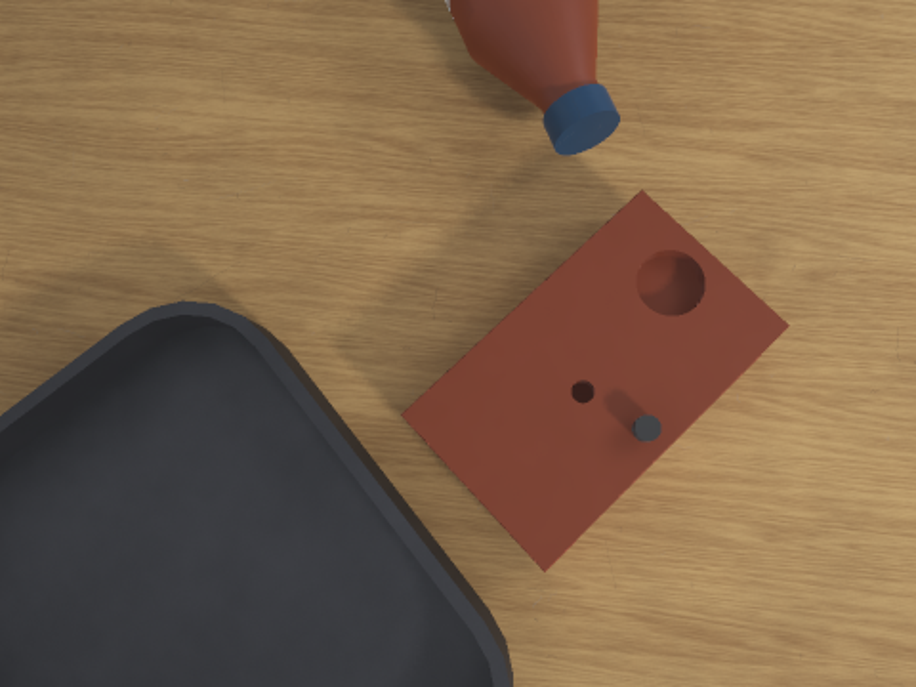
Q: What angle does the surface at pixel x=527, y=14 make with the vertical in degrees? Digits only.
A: 59
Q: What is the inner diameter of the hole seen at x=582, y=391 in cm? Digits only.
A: 0.9
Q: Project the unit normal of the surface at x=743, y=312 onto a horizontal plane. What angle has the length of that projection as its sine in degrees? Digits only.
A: 0
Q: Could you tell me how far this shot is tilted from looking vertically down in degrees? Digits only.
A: 13
